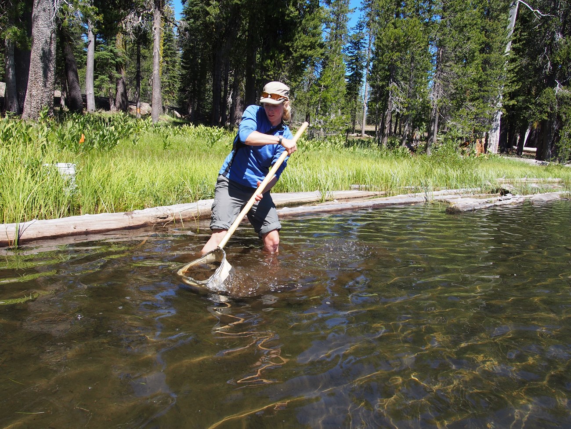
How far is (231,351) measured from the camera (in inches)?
106

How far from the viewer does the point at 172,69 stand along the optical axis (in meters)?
48.0

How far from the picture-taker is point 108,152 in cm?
823

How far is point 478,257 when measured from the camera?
17.0ft

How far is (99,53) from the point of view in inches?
1000

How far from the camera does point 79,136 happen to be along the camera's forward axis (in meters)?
8.29

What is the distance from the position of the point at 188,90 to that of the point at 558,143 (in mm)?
34815

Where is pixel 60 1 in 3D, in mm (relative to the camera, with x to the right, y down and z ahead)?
(-7069, -6703, 12945)

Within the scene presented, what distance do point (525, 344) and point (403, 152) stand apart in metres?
17.8

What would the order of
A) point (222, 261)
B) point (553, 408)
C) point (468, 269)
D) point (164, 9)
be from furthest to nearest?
point (164, 9) → point (468, 269) → point (222, 261) → point (553, 408)

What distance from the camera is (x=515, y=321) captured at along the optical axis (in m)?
3.27

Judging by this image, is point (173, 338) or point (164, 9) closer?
point (173, 338)

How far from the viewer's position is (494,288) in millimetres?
4020

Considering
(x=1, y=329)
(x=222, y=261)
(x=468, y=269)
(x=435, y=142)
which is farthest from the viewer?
(x=435, y=142)

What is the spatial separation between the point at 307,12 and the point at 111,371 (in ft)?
77.9

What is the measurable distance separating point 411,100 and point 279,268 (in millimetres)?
18847

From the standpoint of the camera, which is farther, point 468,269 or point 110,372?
point 468,269

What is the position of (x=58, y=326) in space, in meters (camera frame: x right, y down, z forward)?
(-1.60, 0.79, 2.90)

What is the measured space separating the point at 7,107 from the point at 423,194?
1696 cm

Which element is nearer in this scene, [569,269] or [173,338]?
[173,338]

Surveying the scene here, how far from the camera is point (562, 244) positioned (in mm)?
6023

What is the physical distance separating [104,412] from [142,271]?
217 cm

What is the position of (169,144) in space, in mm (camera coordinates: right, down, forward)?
(-3075, -1849, 10891)
